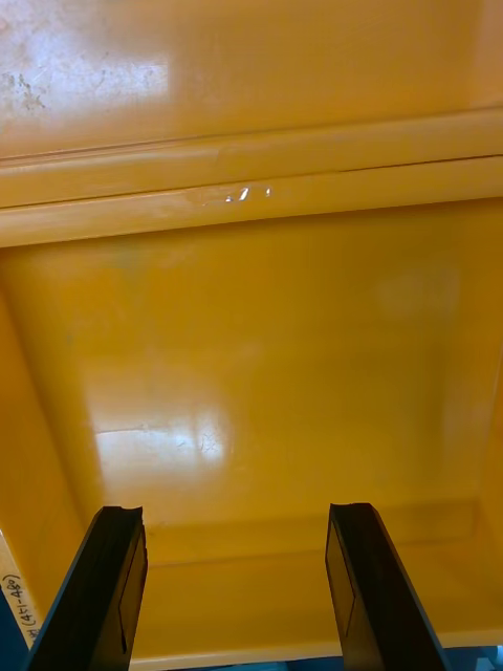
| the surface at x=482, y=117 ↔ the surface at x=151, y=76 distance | 149 mm |
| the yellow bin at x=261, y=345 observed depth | 256 mm |
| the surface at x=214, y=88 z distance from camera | 202 mm |
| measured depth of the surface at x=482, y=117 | 150 mm |
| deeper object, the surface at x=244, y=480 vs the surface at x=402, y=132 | the surface at x=244, y=480 |
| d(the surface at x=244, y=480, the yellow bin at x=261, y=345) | 108 mm |
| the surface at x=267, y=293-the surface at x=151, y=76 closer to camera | the surface at x=151, y=76 |
